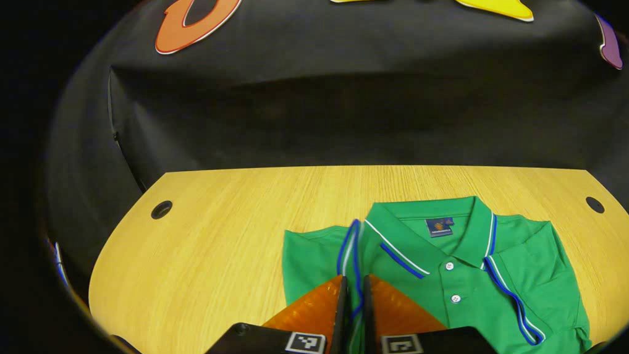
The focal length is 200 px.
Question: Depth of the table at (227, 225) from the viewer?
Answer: Roughly 24.9cm from the viewpoint.

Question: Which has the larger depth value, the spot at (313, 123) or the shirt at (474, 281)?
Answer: The spot at (313, 123) is the farther one.

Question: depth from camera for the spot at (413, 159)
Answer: Roughly 33.5cm from the viewpoint.

